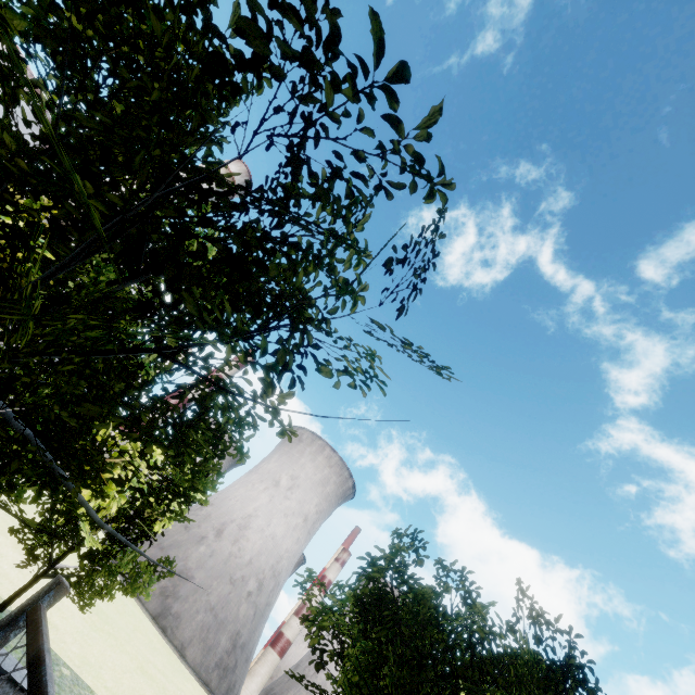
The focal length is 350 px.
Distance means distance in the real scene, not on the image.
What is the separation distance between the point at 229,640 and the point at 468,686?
69.7 meters

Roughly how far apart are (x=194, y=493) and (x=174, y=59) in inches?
389

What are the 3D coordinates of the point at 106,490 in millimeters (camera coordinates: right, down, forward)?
(-2974, 1766, 4297)

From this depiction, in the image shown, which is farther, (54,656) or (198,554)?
(198,554)

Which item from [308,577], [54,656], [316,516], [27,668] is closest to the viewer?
[27,668]

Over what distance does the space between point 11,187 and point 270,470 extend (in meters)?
82.7

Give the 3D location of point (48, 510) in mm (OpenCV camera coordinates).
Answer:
(-7452, 4071, 8656)

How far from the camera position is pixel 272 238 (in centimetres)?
355

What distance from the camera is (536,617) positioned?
282 inches

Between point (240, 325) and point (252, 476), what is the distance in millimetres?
83760

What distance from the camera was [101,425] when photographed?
11.0ft

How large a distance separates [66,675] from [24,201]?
1967cm

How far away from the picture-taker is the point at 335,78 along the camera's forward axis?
6.89 feet

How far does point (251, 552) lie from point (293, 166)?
76352 mm

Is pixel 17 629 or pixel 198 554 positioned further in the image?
pixel 198 554

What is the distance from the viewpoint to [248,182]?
3775 mm

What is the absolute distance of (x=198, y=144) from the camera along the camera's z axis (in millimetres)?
3895

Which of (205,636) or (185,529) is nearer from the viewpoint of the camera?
(205,636)

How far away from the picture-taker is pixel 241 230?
3477 millimetres

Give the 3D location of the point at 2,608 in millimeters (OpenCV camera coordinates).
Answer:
(-7790, 5901, 7852)

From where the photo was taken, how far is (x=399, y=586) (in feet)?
29.9

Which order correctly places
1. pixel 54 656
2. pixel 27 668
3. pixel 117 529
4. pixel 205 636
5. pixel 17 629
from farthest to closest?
pixel 205 636, pixel 54 656, pixel 117 529, pixel 17 629, pixel 27 668

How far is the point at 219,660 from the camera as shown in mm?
54625
